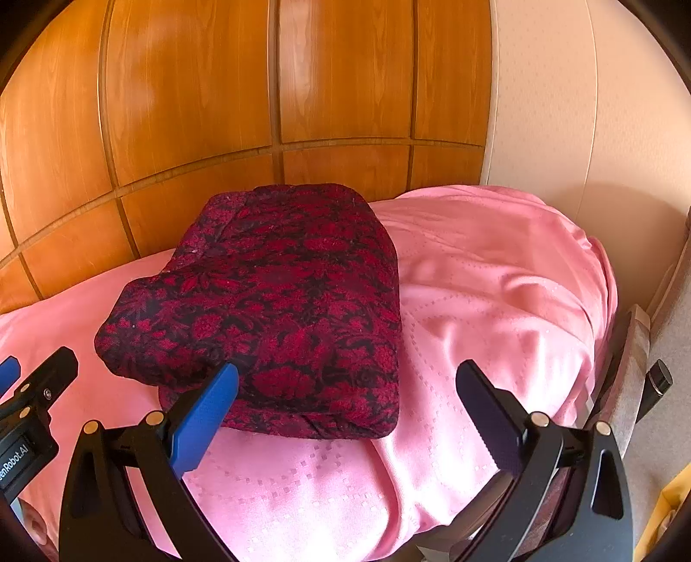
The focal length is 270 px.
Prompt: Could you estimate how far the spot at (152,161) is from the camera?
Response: Looks like 396 millimeters.

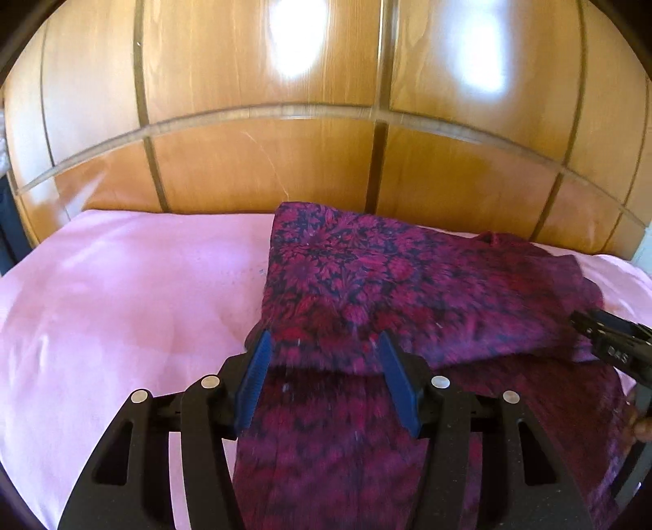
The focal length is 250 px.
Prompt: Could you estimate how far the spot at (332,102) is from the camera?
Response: Looks like 281 millimeters.

